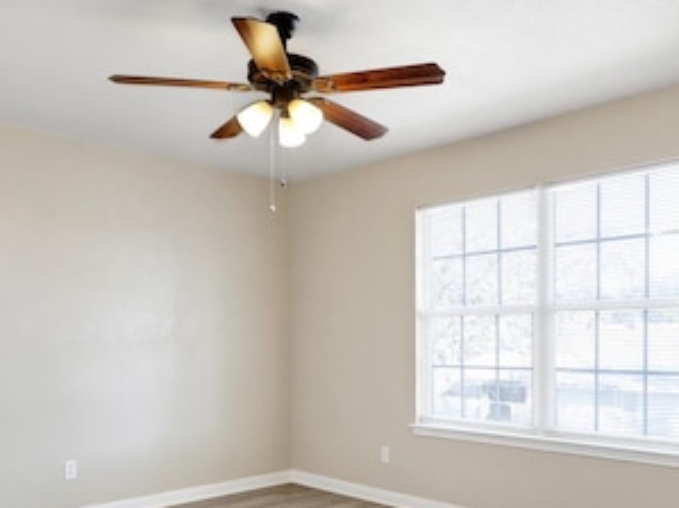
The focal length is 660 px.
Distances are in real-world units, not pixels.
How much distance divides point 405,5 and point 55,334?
3189mm

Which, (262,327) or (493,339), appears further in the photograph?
(262,327)

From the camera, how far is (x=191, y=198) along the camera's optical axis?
538cm

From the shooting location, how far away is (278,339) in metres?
5.82

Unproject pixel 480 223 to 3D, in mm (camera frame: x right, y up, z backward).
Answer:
(991, 198, -4698)

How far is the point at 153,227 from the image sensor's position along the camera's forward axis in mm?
5139

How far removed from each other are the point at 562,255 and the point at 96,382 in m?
3.30

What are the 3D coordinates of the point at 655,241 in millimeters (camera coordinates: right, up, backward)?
(1780, 58, -3741)

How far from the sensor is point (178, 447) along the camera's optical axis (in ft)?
16.6

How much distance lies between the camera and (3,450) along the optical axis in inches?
166

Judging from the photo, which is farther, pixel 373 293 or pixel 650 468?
pixel 373 293

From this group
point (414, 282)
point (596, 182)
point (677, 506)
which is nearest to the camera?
point (677, 506)

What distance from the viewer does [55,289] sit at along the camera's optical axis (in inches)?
181

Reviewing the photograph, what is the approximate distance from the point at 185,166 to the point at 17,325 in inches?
69.4

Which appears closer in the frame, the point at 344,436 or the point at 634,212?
the point at 634,212

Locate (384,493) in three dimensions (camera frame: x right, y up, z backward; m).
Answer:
(0.35, -1.86, -4.94)

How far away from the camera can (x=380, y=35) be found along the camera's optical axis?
315 cm

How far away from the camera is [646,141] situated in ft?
12.5

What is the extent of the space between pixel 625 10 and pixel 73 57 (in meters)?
2.56

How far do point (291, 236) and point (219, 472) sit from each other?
2125mm

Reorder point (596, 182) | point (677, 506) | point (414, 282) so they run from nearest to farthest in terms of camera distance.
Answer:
1. point (677, 506)
2. point (596, 182)
3. point (414, 282)

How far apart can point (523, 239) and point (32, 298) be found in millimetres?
3294

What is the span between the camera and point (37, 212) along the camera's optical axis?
4579 mm
